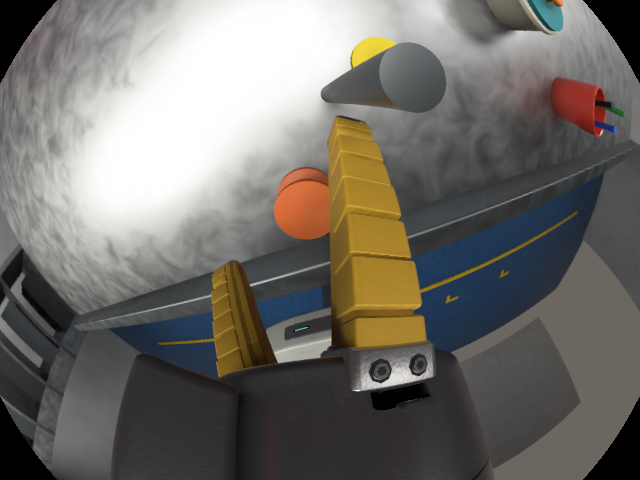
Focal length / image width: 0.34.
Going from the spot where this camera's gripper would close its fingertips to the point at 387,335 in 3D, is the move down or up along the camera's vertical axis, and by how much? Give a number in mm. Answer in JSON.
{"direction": "down", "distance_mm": 19}

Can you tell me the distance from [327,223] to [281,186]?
2.68 inches

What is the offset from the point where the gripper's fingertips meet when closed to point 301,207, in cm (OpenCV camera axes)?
(-1.7, -3.2, 7.0)

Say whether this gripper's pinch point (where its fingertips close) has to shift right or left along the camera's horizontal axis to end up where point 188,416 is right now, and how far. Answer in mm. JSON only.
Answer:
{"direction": "left", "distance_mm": 21}

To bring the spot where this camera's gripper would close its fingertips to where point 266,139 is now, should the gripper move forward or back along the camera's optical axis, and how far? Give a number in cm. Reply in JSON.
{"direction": "forward", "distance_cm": 6.7}

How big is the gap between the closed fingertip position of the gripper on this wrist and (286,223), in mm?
89

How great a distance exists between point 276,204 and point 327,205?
5.1 centimetres

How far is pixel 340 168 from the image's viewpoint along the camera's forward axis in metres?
0.07

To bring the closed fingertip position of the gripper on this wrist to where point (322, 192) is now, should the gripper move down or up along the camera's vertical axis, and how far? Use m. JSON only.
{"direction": "up", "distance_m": 0.045}

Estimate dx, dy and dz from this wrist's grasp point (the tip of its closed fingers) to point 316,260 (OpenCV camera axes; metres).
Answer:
(-0.003, 0.025, 0.112)

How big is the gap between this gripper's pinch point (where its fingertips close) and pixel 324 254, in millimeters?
117

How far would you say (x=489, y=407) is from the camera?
2.85m

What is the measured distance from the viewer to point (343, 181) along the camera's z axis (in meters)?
0.06

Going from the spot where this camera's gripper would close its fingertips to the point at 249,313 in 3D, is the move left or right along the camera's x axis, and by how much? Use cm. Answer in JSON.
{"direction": "left", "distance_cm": 3.4}

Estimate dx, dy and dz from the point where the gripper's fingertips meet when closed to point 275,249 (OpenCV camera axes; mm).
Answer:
(-61, 14, 157)

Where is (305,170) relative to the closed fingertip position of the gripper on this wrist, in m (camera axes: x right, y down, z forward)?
(-0.015, -0.076, 0.086)

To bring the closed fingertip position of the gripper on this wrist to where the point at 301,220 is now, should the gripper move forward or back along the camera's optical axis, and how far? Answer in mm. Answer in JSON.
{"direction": "forward", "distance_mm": 79}

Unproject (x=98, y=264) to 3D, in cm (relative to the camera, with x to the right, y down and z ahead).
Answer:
(-48.4, 5.4, 28.7)

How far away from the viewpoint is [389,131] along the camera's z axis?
211 mm

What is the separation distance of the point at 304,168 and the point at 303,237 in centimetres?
7.6
